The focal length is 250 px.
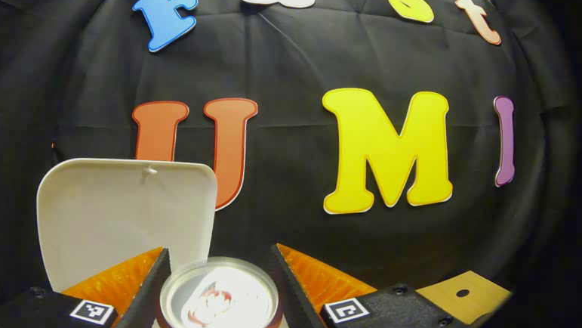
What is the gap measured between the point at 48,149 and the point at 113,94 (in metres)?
0.263

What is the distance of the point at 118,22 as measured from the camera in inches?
19.30

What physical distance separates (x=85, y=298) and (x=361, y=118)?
0.552m

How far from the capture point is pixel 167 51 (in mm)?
506

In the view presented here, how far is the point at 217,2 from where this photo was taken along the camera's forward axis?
0.552 metres

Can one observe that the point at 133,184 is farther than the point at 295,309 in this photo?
Yes

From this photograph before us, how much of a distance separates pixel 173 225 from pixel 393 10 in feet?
2.811

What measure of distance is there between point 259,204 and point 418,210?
38.1 cm

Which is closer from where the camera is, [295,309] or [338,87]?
[295,309]

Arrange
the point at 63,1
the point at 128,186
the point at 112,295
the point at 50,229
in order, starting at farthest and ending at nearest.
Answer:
the point at 63,1
the point at 128,186
the point at 50,229
the point at 112,295

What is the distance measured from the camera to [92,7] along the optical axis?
1.452 ft

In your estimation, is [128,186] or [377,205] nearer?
[128,186]

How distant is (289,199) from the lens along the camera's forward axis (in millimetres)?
492

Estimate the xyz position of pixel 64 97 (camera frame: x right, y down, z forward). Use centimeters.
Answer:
(-61.6, -21.0, 42.3)

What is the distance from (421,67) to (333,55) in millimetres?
266

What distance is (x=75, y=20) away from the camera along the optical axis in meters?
0.395

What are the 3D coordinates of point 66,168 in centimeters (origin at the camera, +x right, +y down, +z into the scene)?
(-13.6, 0.6, 10.1)

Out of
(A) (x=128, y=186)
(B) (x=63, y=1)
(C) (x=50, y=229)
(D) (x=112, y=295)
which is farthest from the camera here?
(B) (x=63, y=1)

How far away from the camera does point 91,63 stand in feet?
1.490

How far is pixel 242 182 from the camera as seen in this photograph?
1.585 feet

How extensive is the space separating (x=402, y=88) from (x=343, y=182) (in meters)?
0.307

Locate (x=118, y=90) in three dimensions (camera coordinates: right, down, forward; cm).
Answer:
(-42.9, -21.4, 46.9)

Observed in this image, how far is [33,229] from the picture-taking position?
0.328m
